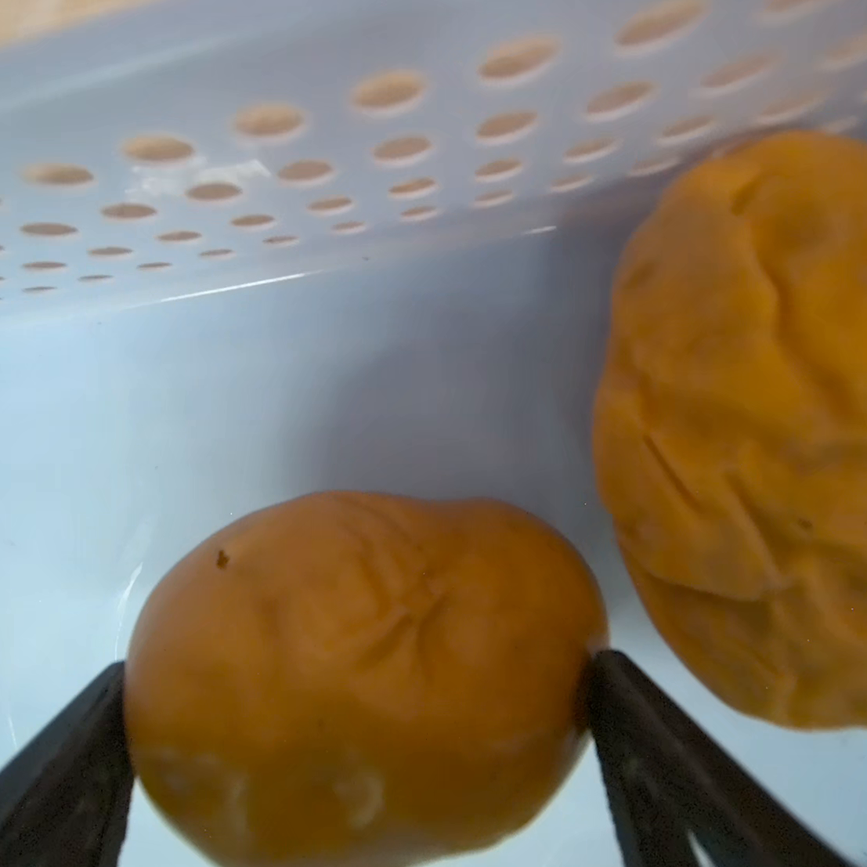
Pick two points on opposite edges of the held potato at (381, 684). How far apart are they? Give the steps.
Real span ≈ 7.2 cm
Endpoints: (127, 684), (582, 684)
Span in pixels = 582 − 127 = 455 px
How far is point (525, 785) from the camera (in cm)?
8.0
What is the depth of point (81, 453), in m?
0.144
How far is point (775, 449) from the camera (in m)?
0.073
